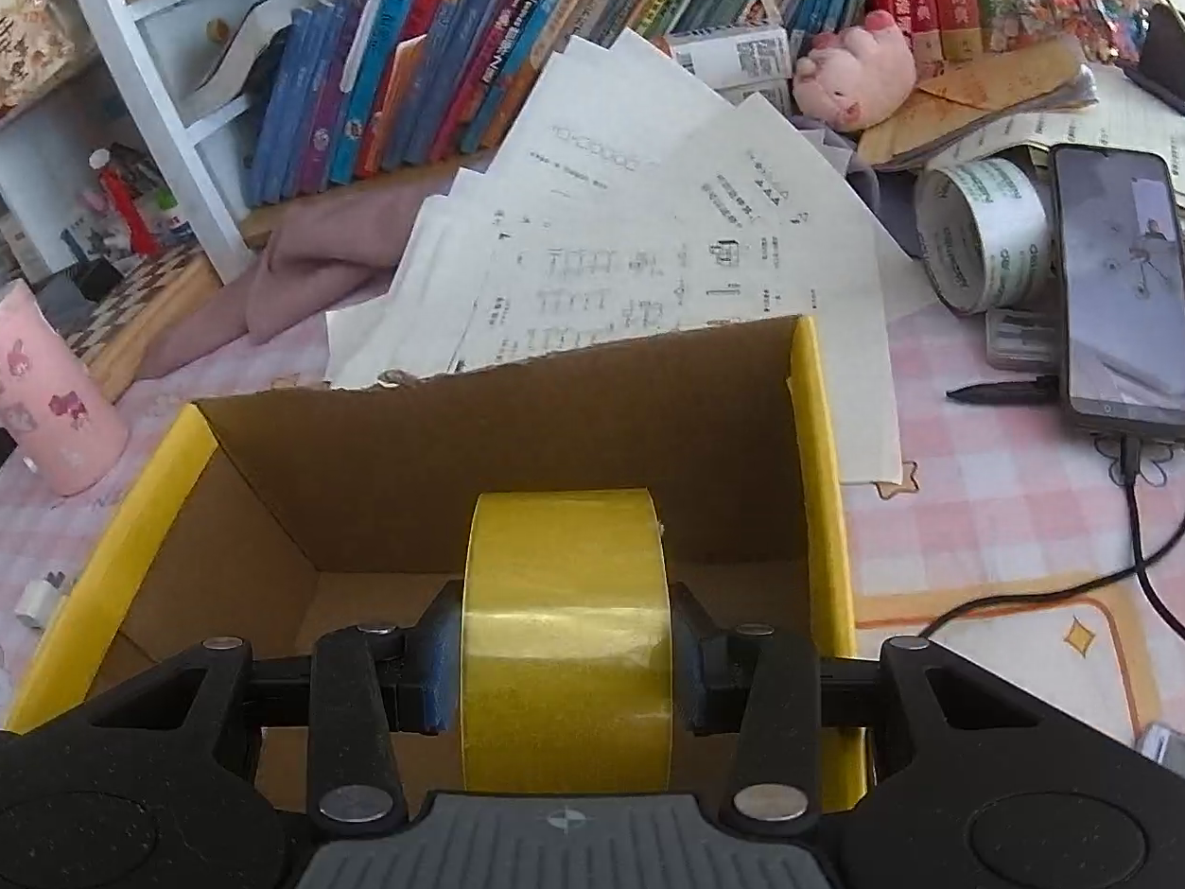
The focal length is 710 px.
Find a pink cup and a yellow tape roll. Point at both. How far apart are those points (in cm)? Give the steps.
Pink cup: at (38, 388), depth: about 42.0 cm
Yellow tape roll: at (567, 643), depth: about 11.4 cm
Gap in the image plane: about 39.7 cm
Depth gap = 42.0 - 11.4 = 30.6 cm
Distance = sqrt(gap in the image plane^2 + depth gap^2) = sqrt(39.7^2 + 30.6^2) = 50.1 cm
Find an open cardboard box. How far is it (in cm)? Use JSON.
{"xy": [492, 463], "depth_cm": 25.4}
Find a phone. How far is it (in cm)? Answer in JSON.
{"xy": [1125, 293], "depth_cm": 25.5}
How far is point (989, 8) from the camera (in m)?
0.45
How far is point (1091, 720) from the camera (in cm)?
18.2
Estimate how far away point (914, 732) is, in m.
0.06
